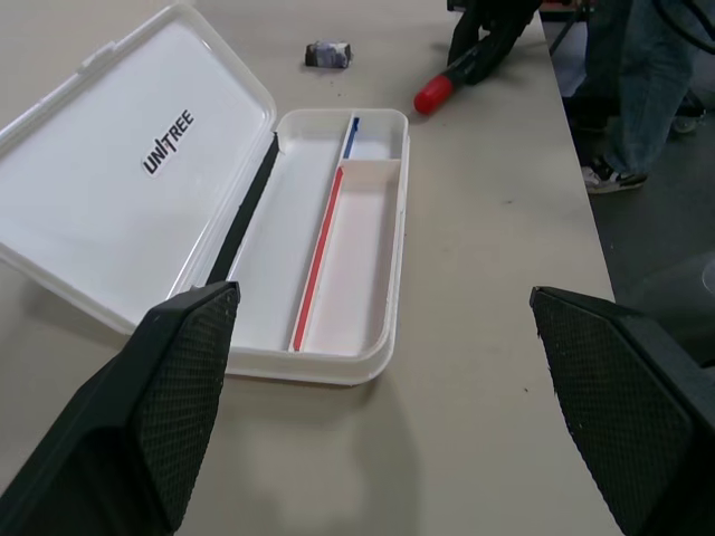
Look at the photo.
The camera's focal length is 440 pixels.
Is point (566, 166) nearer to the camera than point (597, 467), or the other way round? point (597, 467)
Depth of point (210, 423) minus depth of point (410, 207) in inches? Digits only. -6.7
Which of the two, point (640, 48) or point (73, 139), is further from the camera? point (640, 48)
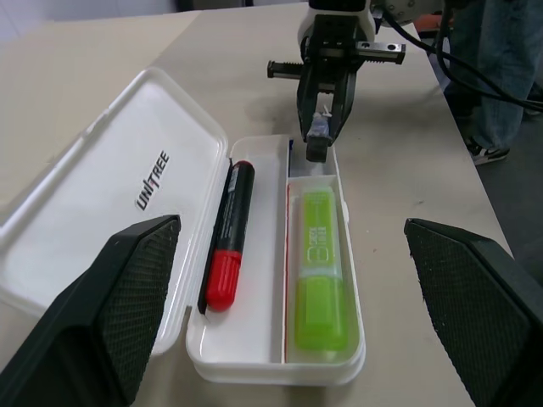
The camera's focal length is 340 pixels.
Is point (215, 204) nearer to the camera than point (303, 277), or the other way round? point (303, 277)
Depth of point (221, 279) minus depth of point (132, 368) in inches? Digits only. 4.6
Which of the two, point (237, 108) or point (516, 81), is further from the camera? point (516, 81)
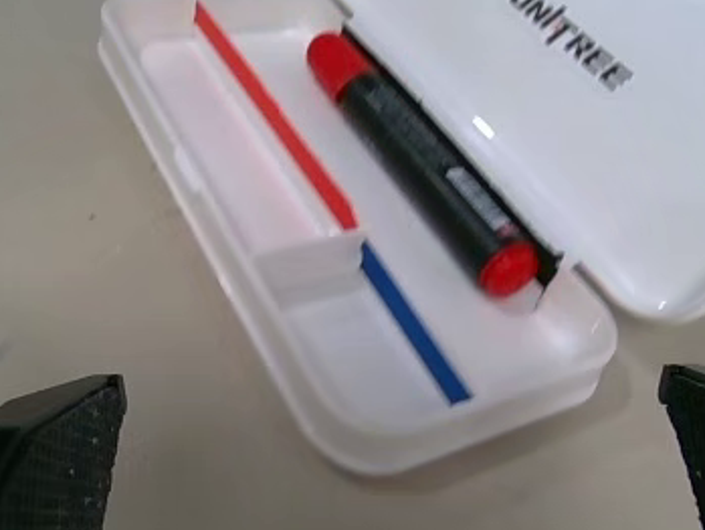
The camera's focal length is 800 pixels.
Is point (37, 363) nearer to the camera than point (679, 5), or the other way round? point (37, 363)
